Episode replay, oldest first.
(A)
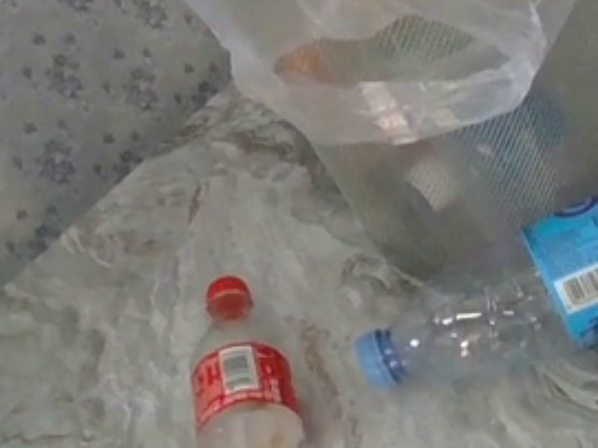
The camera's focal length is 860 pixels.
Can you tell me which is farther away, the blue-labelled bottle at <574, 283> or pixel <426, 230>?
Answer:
Pixel <426, 230>
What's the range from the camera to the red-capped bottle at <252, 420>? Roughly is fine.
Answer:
50 cm
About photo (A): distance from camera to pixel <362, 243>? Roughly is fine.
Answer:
63 cm
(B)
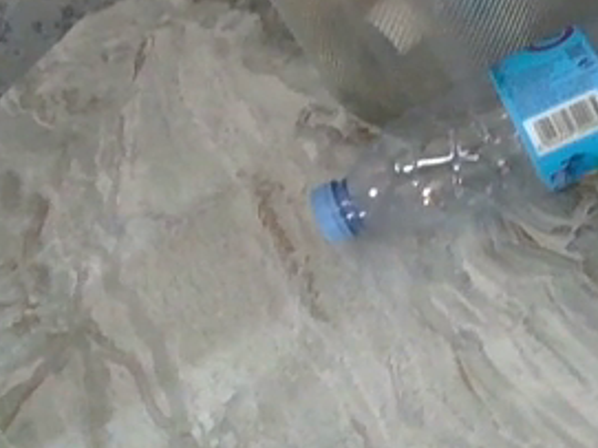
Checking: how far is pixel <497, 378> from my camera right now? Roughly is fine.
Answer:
42 cm
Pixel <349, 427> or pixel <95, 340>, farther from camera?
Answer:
Pixel <95, 340>
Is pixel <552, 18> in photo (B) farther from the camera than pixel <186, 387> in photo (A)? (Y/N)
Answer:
N
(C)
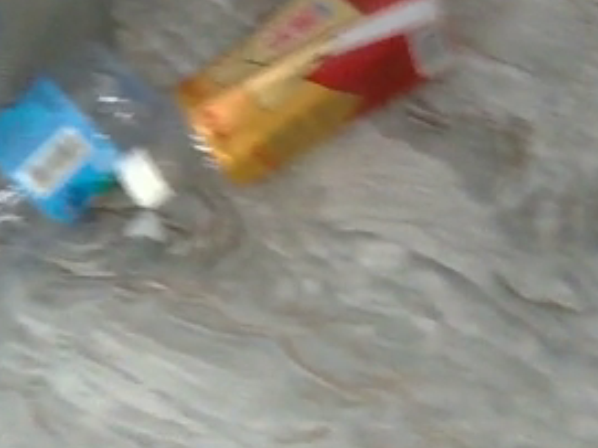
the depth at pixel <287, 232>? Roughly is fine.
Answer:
45 cm
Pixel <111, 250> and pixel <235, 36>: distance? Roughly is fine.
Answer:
15 cm
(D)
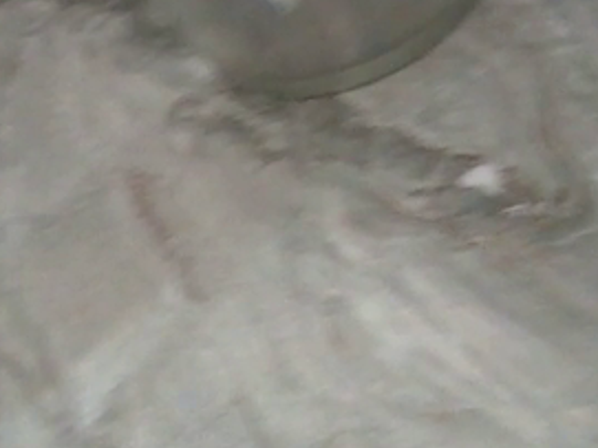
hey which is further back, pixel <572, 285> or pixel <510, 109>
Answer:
Pixel <510, 109>
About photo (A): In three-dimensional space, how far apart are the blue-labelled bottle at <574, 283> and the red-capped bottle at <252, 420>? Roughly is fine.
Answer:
19 cm
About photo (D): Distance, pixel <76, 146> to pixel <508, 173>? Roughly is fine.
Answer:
30 cm
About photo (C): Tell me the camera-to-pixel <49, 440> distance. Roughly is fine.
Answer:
43 cm
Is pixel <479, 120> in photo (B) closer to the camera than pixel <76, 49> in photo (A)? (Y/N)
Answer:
Y
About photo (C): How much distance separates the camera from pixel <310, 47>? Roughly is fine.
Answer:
41 cm
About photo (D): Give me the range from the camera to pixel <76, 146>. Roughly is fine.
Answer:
59 cm
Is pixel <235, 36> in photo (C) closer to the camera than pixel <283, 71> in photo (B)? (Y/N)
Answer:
Y
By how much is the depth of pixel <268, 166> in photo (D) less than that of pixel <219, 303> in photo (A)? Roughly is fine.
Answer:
8 cm
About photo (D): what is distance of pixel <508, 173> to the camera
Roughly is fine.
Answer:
45 cm
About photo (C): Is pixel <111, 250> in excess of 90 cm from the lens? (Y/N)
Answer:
N
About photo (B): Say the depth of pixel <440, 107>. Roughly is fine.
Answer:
45 cm
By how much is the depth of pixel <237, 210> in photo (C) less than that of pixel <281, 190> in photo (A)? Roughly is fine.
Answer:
25 cm
